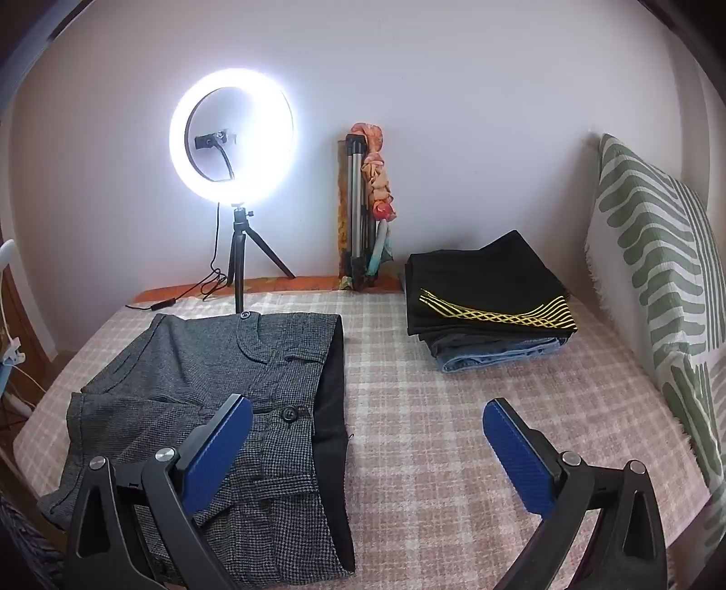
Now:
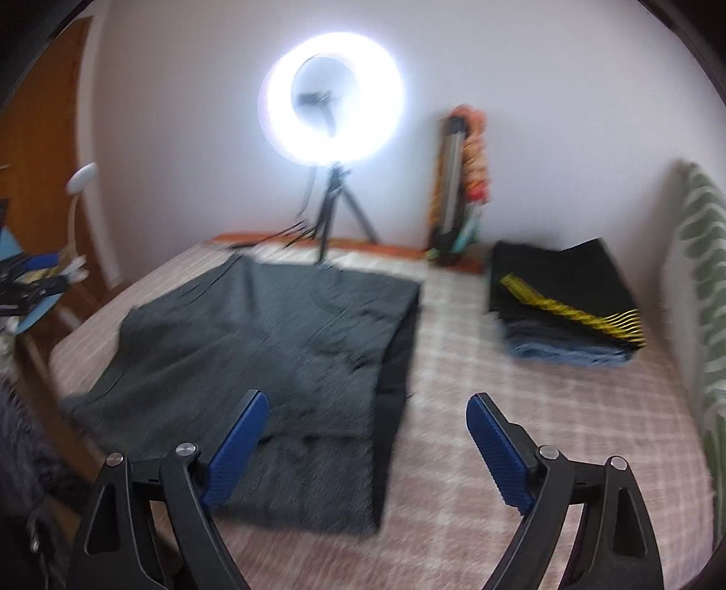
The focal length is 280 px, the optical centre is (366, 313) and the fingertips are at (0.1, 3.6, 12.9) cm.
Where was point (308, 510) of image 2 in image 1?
[285, 568]
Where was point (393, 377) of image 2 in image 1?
[331, 421]
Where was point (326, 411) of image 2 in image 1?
[274, 471]
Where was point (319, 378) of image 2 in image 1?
[260, 439]
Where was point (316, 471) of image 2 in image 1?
[280, 531]
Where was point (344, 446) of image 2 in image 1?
[299, 502]
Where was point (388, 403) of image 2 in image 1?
[330, 450]
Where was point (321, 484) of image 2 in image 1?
[288, 542]
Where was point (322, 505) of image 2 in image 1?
[296, 561]
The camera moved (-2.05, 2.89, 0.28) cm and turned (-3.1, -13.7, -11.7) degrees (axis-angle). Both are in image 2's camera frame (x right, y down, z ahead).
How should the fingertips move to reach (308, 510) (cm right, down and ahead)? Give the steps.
Match in image 1: (285, 568)
Lens distortion: too large to triangulate
Depth by eye ≈ 15.0 cm
Right of the camera ≈ -3.9 cm
Down from the camera ≈ 13.2 cm
From the fingertips = (right, down, depth) - fingertips = (-3.9, 13.2, 15.0) - (0.1, 3.6, 12.9) = (-4.0, 9.6, 2.1) cm
Between the fingers? no
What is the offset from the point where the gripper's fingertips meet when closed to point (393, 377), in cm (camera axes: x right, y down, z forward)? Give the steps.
Match in image 1: (331, 421)
Lens distortion: too large to triangulate
Depth by eye ≈ 28.2 cm
Right of the camera ≈ 2.8 cm
Down from the camera ≈ 6.6 cm
From the fingertips = (right, down, depth) - fingertips = (2.8, 6.6, 28.2) - (0.1, 3.6, 12.9) = (2.7, 3.0, 15.3) cm
Between the fingers? no
